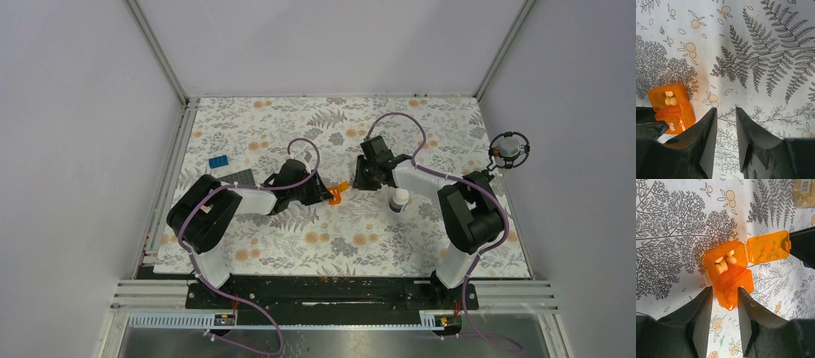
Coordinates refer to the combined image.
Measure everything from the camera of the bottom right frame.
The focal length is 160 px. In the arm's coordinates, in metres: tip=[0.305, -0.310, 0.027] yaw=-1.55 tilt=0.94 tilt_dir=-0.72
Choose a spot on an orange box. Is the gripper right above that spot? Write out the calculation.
Orange box: pixel (728, 279)
Going straight down, the gripper lands at: (724, 290)
Offset right in the image: about 0.000 m
Offset up in the image: about 0.011 m
Image right, in the arm's axes = (cos(yaw), sin(yaw)) = (cos(-1.55), sin(-1.55)) = (0.021, -1.000)
Image up, in the arm's axes = (-sin(yaw), cos(yaw)) = (1.000, 0.021)
Move = offset right * image right + offset up * image up = 0.000 * (0.021, -1.000) + 0.011 * (1.000, 0.021) = (0.011, 0.000) m
Goal = tip + move = (0.305, -0.310) + (0.011, 0.000) = (0.316, -0.310) m
Length of the move = sqrt(0.011^2 + 0.000^2) = 0.011 m
Lined up (within 0.02 m)? 0.011 < 0.02, so yes
